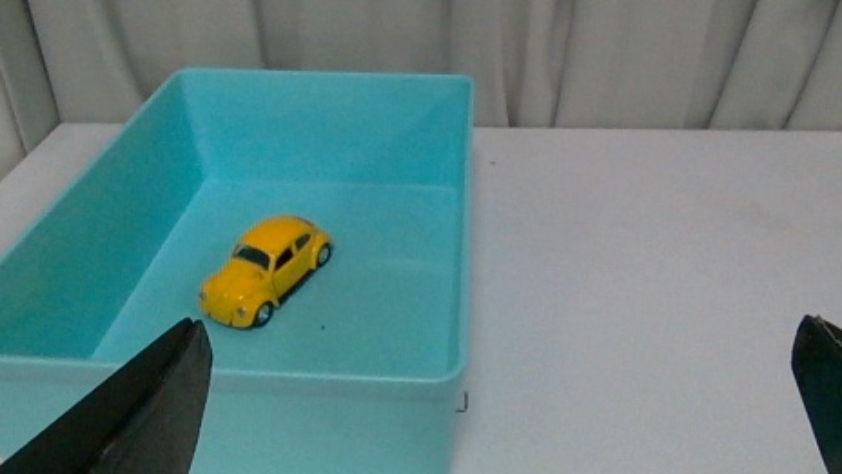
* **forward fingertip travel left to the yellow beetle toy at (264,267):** 28.5 cm.
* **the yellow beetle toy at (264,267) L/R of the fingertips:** Left.
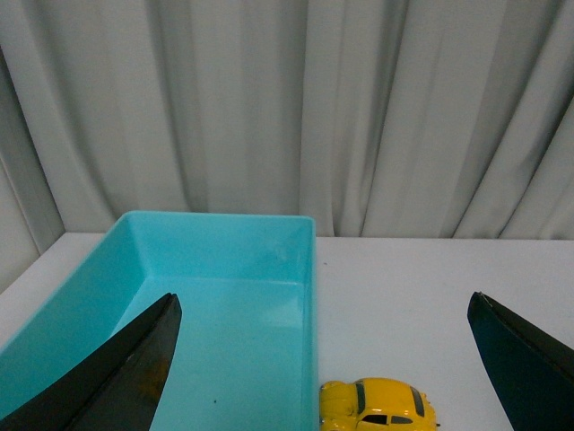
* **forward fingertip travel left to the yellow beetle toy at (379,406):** 10.4 cm.
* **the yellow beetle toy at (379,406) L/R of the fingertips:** Right.
